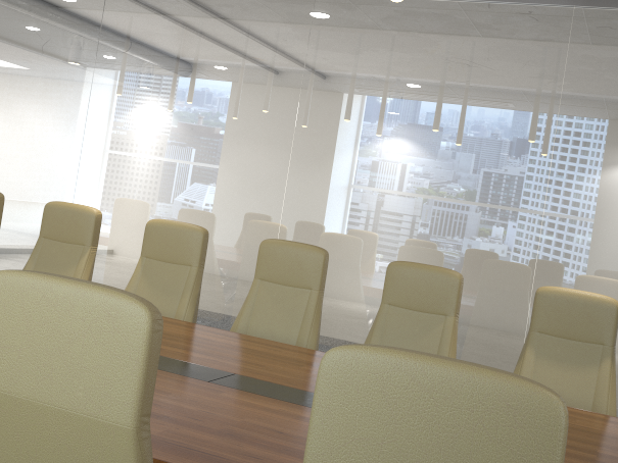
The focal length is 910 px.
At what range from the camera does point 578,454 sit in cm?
337

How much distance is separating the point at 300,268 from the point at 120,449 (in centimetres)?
357

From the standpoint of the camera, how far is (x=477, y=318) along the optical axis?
6778 millimetres

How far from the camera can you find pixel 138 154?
778 cm

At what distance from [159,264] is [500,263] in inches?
101

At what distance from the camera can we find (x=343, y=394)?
1638 mm

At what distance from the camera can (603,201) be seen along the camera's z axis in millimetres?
6501

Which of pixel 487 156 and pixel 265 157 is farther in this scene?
pixel 265 157

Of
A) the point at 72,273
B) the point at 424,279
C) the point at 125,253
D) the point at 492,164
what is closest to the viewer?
the point at 424,279

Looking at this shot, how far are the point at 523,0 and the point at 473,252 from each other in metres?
1.89

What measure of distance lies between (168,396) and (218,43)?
16.0 feet

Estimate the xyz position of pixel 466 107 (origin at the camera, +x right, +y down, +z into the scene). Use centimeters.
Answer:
(118, -93, 684)

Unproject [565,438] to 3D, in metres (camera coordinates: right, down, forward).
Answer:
(0.41, 0.33, 1.52)

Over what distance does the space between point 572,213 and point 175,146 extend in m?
3.26

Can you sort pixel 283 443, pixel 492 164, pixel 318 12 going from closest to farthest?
pixel 283 443 → pixel 492 164 → pixel 318 12

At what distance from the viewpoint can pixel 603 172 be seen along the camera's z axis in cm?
651

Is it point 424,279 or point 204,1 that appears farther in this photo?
point 204,1

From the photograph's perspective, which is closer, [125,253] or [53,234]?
[53,234]

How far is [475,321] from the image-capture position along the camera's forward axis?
678 cm

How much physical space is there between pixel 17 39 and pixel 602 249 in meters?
5.43

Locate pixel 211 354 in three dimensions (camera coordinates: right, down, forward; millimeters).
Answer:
(-442, 558, 4134)

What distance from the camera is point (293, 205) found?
7.28 metres

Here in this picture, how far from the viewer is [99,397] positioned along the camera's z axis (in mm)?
1807
